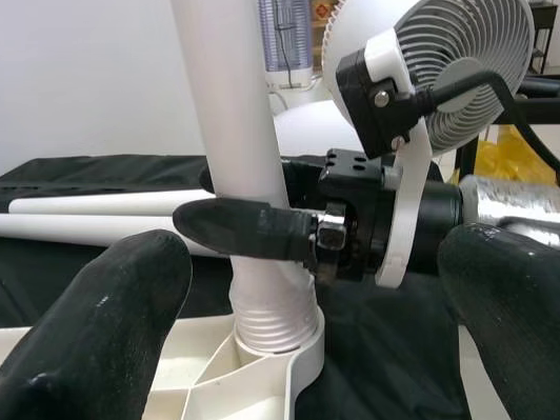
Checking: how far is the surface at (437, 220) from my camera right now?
20.6 centimetres

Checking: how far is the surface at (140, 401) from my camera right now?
7.1 centimetres

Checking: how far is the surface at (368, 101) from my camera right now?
18.0 centimetres

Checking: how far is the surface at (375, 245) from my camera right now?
21.0 centimetres

